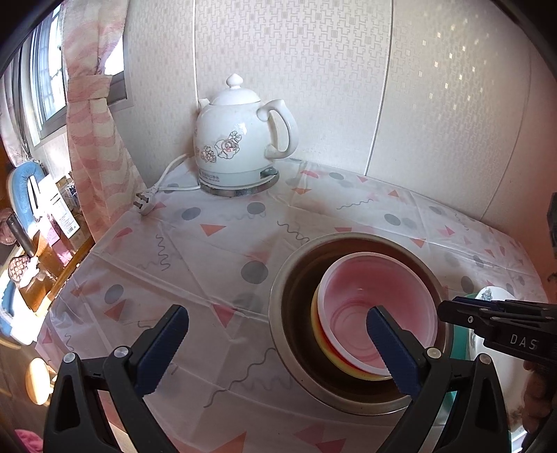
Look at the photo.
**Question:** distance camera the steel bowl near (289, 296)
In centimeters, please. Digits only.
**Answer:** 17.3

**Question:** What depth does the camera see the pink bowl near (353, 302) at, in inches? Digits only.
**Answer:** 8.0

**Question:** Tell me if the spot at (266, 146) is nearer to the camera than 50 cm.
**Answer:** yep

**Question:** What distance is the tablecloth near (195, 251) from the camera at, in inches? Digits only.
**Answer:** 10.2

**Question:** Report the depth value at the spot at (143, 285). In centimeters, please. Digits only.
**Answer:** 21.8

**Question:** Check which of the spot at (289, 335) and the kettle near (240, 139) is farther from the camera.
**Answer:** kettle near (240, 139)

